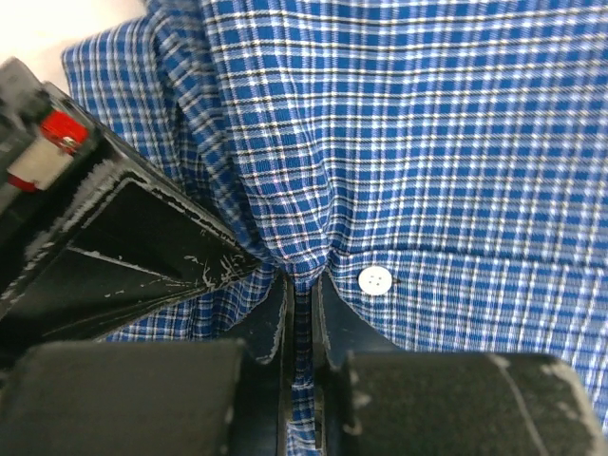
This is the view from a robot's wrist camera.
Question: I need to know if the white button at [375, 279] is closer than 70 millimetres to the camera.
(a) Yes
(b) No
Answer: (b) No

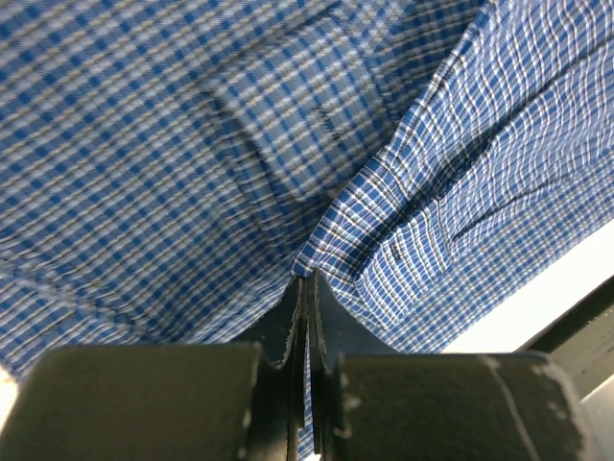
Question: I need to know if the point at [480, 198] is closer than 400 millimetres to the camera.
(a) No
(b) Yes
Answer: (b) Yes

